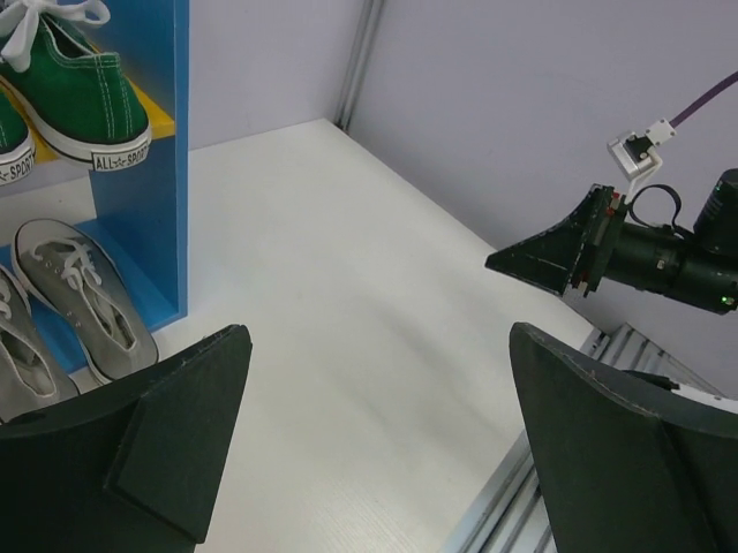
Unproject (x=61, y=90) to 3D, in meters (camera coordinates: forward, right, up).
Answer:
(0.281, -0.198, 0.118)

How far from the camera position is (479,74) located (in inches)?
31.61

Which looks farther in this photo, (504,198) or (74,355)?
(504,198)

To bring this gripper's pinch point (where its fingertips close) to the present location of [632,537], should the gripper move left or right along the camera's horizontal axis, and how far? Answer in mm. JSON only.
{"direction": "right", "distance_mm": 44}

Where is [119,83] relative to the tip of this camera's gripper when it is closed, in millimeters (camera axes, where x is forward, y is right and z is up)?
(128, -160, 140)

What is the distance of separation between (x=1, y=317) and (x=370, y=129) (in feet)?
2.574

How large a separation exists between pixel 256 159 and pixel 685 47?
68.6cm

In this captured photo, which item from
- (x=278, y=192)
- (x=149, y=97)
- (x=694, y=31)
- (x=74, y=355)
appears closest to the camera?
(x=149, y=97)

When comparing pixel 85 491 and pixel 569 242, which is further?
pixel 569 242

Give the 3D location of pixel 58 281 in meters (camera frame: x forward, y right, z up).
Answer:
(0.467, -0.332, -0.005)

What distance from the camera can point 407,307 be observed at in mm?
689

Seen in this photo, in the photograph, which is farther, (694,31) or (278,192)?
(278,192)

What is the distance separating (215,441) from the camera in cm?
11.9

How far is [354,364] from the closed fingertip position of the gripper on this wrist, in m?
0.454

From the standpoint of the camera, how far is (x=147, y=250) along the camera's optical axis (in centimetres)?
53.5

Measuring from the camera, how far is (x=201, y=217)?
688 mm

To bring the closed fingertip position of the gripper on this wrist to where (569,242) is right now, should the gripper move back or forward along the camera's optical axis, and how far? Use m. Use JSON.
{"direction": "forward", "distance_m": 0.245}

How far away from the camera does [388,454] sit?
1.713ft

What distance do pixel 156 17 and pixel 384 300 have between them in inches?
18.01

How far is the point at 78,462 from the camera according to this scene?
0.218ft

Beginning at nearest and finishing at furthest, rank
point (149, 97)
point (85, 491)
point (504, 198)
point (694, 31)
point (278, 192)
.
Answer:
point (85, 491)
point (149, 97)
point (694, 31)
point (278, 192)
point (504, 198)

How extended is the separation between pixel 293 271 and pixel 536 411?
0.573 meters

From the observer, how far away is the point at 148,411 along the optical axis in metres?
0.086

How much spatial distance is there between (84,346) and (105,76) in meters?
0.308

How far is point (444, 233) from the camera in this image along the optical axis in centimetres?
84.2

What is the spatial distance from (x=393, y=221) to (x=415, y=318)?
21.7 cm

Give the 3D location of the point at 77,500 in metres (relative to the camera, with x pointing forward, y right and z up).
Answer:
(0.067, -0.045, -0.033)
